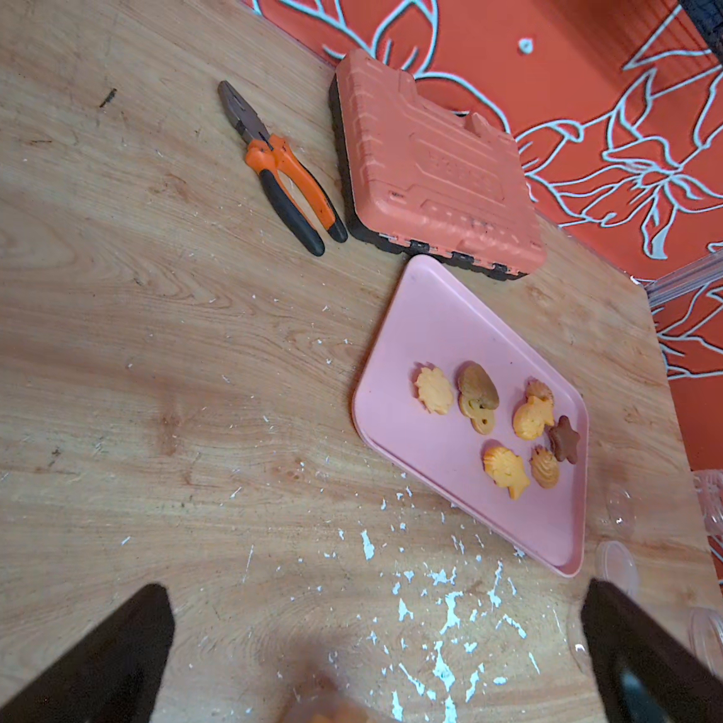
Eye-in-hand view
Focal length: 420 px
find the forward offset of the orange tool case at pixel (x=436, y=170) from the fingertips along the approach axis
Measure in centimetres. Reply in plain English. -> The along-axis distance from the fingertips to the orange tool case at pixel (x=436, y=170) works out to 42.1 cm.
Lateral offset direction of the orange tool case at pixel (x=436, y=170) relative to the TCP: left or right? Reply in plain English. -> To line up with the orange tool case at pixel (x=436, y=170), the gripper must shift right.
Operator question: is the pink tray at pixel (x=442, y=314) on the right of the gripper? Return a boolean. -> true
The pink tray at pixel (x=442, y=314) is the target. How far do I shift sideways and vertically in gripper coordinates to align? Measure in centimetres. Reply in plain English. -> In the gripper's frame, pointing the fingers straight at the pink tray at pixel (x=442, y=314) calls for a shift of 7.6 cm right and 7.4 cm down.
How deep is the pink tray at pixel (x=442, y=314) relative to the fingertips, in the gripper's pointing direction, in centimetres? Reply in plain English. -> Depth-wise, along the approach, the pink tray at pixel (x=442, y=314) lies in front of the fingers by 37.4 cm.
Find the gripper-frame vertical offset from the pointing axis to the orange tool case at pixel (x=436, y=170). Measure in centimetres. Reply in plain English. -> The TCP, moving up or down in the tool frame to center on the orange tool case at pixel (x=436, y=170), needs to go 5.9 cm up.
